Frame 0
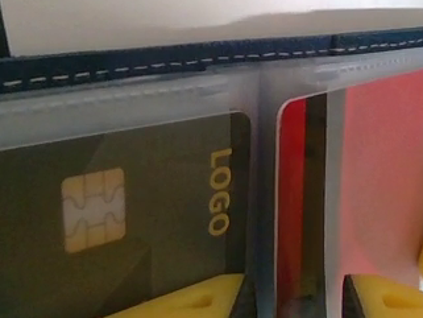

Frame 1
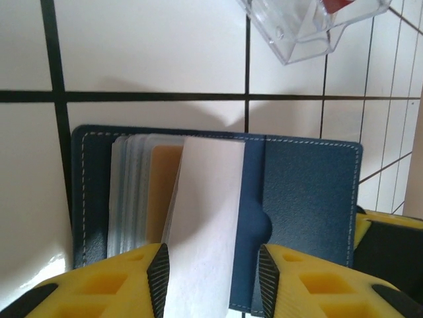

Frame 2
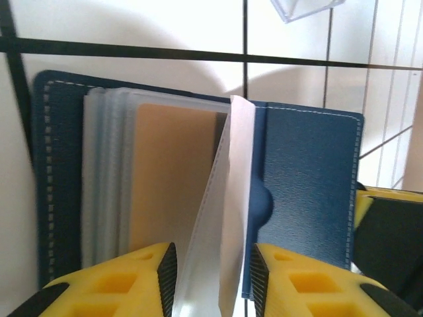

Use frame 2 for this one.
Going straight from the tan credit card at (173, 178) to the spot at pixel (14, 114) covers 5.5 centimetres.
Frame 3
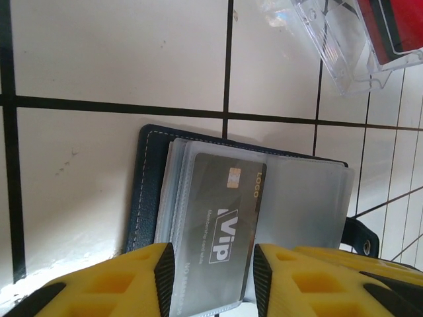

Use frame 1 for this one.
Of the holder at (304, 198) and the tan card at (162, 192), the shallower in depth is the tan card.
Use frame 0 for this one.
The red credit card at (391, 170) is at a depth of 10.9 centimetres.
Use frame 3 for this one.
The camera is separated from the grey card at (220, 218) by 14.1 centimetres.
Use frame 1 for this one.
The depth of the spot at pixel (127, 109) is 10.7 centimetres.
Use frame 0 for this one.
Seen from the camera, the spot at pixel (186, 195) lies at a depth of 8.4 centimetres.
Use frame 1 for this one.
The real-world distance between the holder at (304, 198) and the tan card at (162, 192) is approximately 8.0 centimetres.
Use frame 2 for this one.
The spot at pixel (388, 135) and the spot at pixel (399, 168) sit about 14.9 centimetres from each other.
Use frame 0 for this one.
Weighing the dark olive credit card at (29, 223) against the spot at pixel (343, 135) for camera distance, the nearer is the dark olive credit card at (29, 223).
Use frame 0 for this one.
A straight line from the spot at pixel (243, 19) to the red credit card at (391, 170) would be 4.7 centimetres long.
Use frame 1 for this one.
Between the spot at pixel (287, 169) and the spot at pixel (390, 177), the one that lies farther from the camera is the spot at pixel (390, 177).
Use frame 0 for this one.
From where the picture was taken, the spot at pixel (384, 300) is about 7.9 centimetres away.
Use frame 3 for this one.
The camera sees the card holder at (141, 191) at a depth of 11.9 centimetres.
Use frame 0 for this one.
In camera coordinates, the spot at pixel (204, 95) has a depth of 8.3 centimetres.
